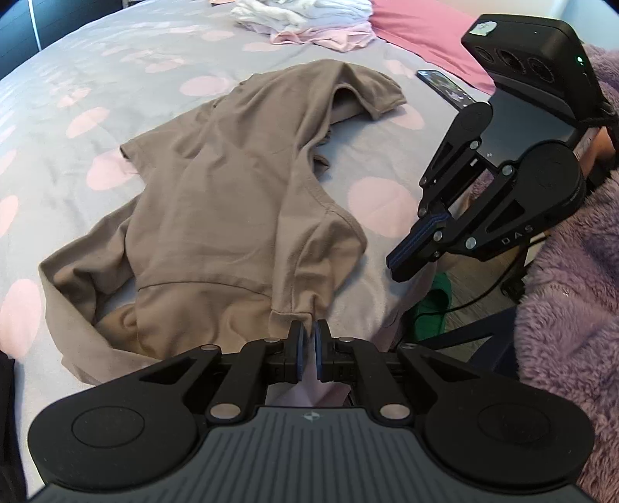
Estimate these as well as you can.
The phone at (444, 87) is at a depth of 41.8 centimetres.
The pink pillow at (421, 35) is at a depth of 50.7 centimetres.
Pixel (235, 109) is at a depth of 22.0 centimetres.
The taupe T-shirt at (231, 201) is at a depth of 19.4 centimetres.
Pixel (460, 124) is at a depth of 15.8 centimetres.
